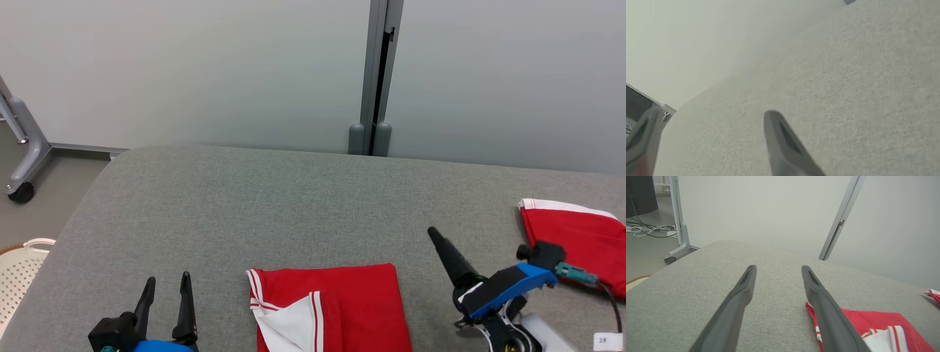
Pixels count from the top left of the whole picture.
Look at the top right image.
Report the point-to-point distance between the point at (906, 122) and the point at (654, 85). (in cm) about 112.0 centimetres
For the log: distance between the point at (887, 108) and the point at (694, 139) (cm)? about 32.6 centimetres
How far off is the point at (887, 108) from whoever took this picture (cm)? about 23.5 centimetres
For this image, determine the depth of the point at (694, 139). (in cm) about 44.8 centimetres
Which is nearer to the camera, would you say: the point at (654, 85) or the point at (906, 122)? the point at (906, 122)
